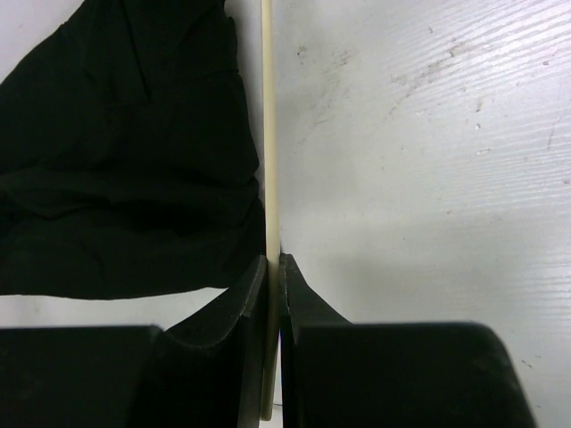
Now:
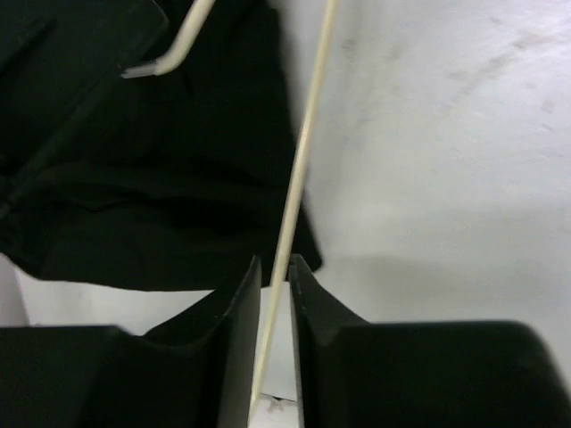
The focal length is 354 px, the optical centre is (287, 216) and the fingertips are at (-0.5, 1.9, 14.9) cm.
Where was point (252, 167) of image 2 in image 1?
[212, 168]
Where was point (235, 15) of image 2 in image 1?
[192, 21]
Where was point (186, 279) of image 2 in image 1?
[149, 284]
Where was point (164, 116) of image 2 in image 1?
[123, 119]
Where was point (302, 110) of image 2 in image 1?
[261, 114]
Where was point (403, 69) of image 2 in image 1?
[351, 74]
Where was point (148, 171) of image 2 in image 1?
[107, 175]
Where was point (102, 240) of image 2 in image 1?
[59, 248]
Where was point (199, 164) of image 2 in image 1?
[159, 167]
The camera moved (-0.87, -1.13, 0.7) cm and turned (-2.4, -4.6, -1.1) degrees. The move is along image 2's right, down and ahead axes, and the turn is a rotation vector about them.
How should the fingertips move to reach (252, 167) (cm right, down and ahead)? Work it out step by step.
Match in image 1: (212, 168)
Lens distortion: small
Corrected for the turn = (212, 168) rotated by (2.4, 4.6, 1.1) degrees = (242, 152)
Parallax in y = 152 − 167 = -15 px
Pixels from centre = 152 − 216 = -64 px
Depth = (focal length × move down − pixels from centre × move ahead) / parallax = (354 × (-1.13) − (-64) × 0.7) / (-15) = (-400.02 − (-44.8)) / (-15) = -355.22 / (-15) = 23.7 cm
Right of the camera = (x − centre x) × depth / focal length = (252 − 287) × 23.7 / 354 = -2.3 cm
Down from the camera = (y − centre y) × depth / focal length = (167 − 216) × 23.7 / 354 = -3.3 cm
Offset = (right, down, depth) − fingertips = (-2.3, -3.3, 23.7) − (-0.5, 1.9, 14.9) = (-1.8, -5.2, 8.8) cm
Between the fingers? no
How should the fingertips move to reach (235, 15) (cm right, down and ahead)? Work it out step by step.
Match in image 1: (192, 21)
Lens distortion: small
Corrected for the turn = (192, 21) rotated by (2.4, 4.6, 1.1) degrees = (224, 3)
Parallax in y = 3 − 15 = -12 px
Pixels from centre = 3 − 216 = -213 px
Depth = (focal length × move down − pixels from centre × move ahead) / parallax = (354 × (-1.13) − (-213) × 0.7) / (-12) = (-400.02 − (-149.1)) / (-12) = -250.92 / (-12) = 20.9 cm
Right of the camera = (x − centre x) × depth / focal length = (235 − 287) × 20.9 / 354 = -3.1 cm
Down from the camera = (y − centre y) × depth / focal length = (15 − 216) × 20.9 / 354 = -11.9 cm
Offset = (right, down, depth) − fingertips = (-3.1, -11.9, 20.9) − (-0.5, 1.9, 14.9) = (-2.6, -13.8, 6.0) cm
Between the fingers? no
